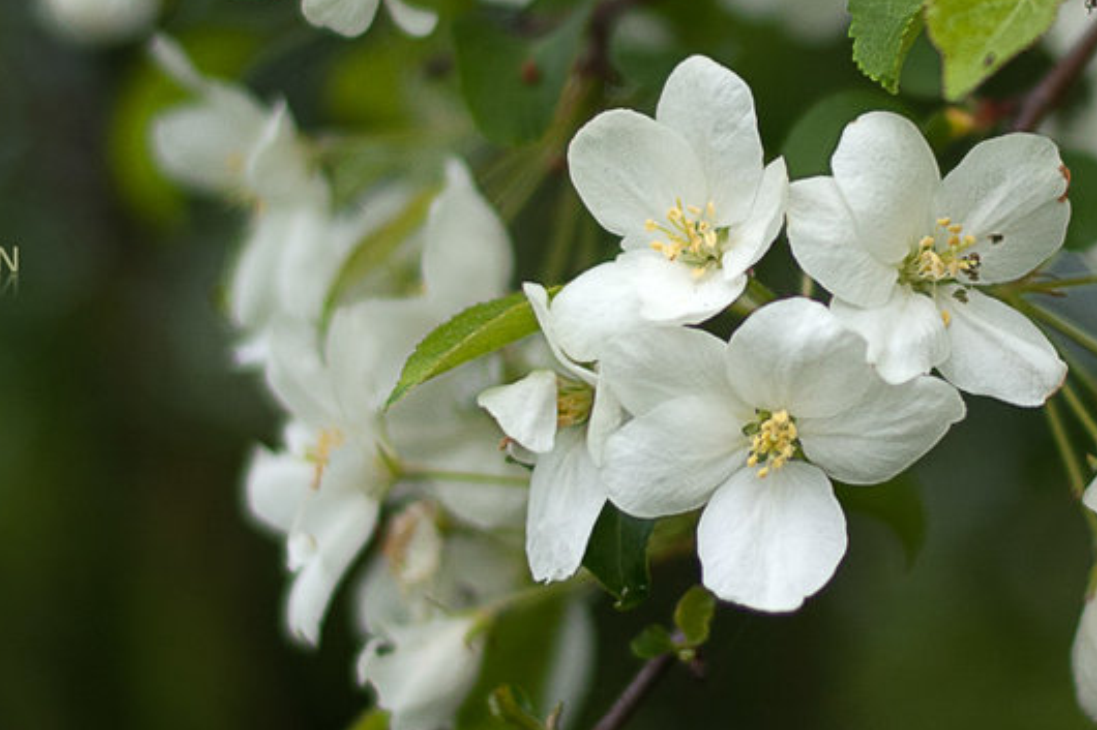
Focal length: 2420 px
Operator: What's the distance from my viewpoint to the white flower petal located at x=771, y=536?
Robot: 25.9 cm.
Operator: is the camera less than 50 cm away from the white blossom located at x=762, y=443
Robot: Yes.
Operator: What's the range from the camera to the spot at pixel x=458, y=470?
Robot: 30.5 cm.
